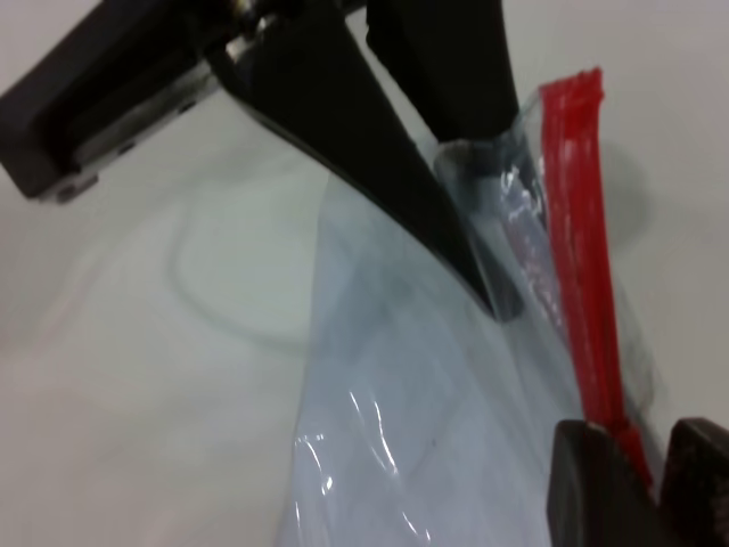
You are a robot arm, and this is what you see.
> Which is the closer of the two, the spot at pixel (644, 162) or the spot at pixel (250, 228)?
the spot at pixel (644, 162)
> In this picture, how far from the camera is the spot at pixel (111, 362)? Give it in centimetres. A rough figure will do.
35 centimeters
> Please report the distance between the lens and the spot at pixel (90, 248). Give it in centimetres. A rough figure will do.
38 centimeters
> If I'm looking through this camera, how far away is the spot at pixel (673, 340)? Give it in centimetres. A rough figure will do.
27 centimeters
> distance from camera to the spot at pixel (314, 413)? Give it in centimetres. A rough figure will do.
30 centimeters
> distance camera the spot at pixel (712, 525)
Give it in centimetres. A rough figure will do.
11 centimeters
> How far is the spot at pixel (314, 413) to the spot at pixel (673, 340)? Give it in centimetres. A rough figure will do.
15 centimeters
